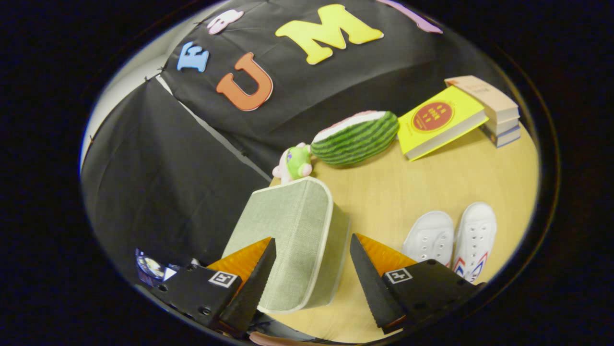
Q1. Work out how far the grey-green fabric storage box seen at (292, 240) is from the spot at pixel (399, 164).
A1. roughly 34.9 cm

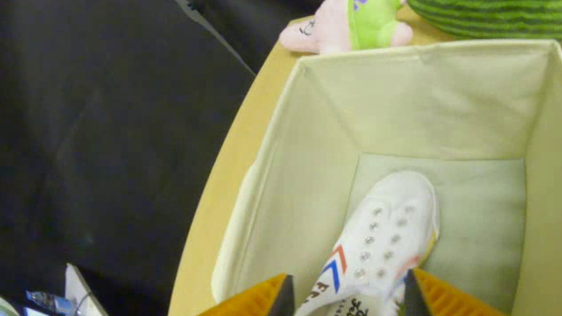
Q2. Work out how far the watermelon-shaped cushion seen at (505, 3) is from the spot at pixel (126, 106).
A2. roughly 87.0 cm

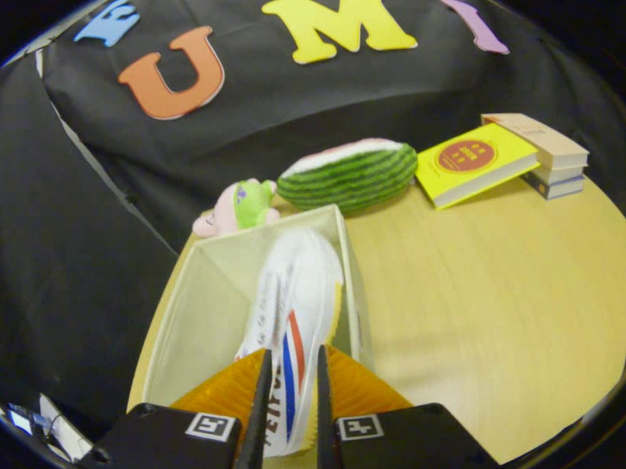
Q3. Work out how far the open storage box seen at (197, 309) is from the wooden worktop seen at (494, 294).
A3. roughly 41.1 cm

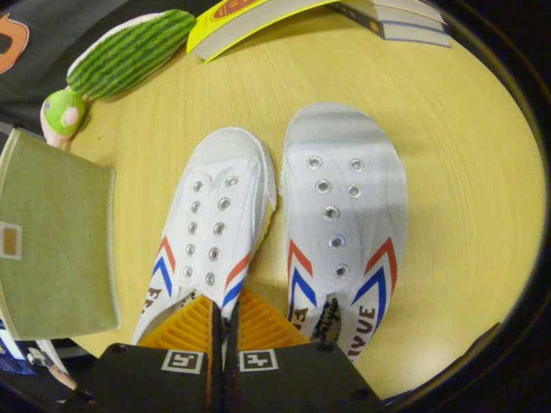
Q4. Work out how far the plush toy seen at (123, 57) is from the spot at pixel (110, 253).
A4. roughly 35.7 cm

